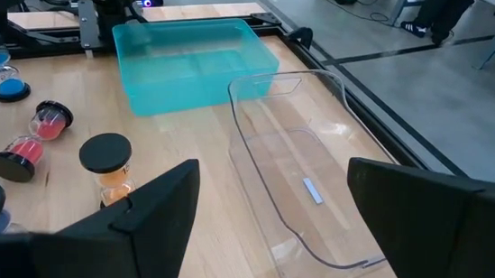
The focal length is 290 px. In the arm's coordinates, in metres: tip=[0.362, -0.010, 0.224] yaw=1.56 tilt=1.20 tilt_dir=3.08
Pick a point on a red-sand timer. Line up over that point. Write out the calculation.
Red-sand timer: pixel (31, 144)
Where the gripper would land: below the image
Error right in the image: about -0.258 m
Error up in the image: about 0.177 m
Image right, in the arm's axes = (cos(yaw), sin(yaw)) = (cos(1.56), sin(1.56)) = (0.011, 1.000)
Image up, in the arm's axes = (-sin(yaw), cos(yaw)) = (-1.000, 0.011)
Move = error right * image right + error up * image up = -0.258 * (0.011, 1.000) + 0.177 * (-1.000, 0.011) = (-0.180, -0.256) m
Target = tip + move = (0.362, -0.010) + (-0.180, -0.256) = (0.182, -0.266) m
Length of the move = sqrt((-0.180)^2 + (-0.256)^2) = 0.313 m
Lined up to begin with (within 0.02 m)? 0.313 >= 0.02, so no
